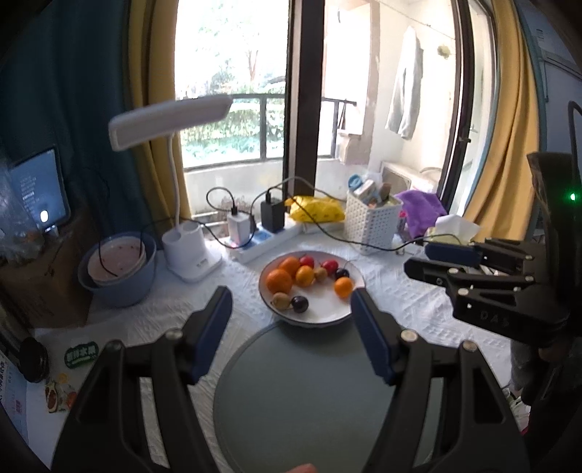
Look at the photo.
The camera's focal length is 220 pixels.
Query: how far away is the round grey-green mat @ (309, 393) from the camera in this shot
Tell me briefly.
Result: Roughly 22.6 cm.
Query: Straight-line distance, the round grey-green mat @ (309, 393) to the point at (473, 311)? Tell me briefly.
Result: Approximately 22.2 cm.
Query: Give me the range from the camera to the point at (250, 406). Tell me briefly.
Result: Roughly 20.7 cm.
